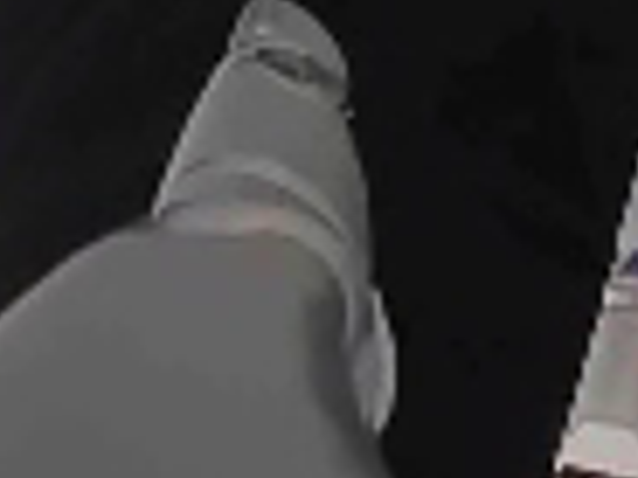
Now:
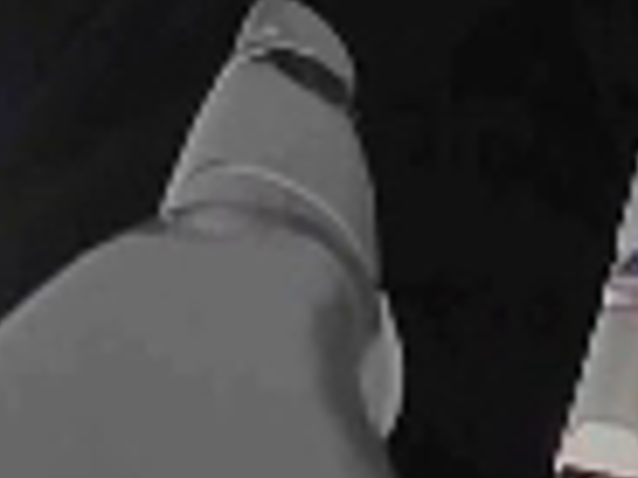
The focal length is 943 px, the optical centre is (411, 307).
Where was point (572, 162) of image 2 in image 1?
[554, 206]
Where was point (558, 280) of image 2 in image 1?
[537, 318]
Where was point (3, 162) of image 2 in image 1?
out of view
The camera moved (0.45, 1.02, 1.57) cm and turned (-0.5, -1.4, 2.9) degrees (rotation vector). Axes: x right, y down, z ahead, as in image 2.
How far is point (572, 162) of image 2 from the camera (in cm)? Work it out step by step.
Match in image 1: (554, 206)
Lens distortion: too large to triangulate
Estimated depth ≈ 62.2 cm
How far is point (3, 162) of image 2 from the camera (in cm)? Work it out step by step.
Match in image 1: out of view, so can't triangulate
Estimated depth ≈ 113.8 cm
